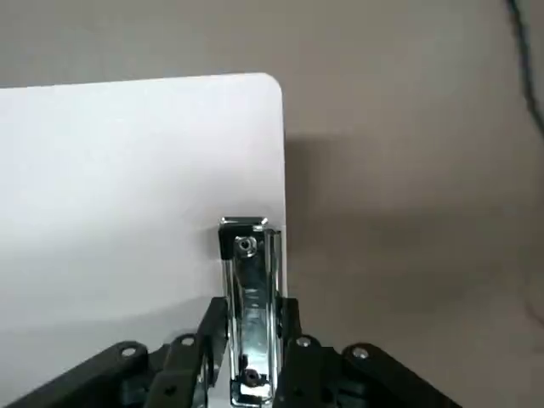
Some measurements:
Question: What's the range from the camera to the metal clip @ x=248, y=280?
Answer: approximately 5.8 in

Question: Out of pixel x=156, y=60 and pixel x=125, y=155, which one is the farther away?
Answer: pixel x=156, y=60

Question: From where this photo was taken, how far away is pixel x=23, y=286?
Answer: approximately 6.2 in

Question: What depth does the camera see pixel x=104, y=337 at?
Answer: approximately 6.4 in

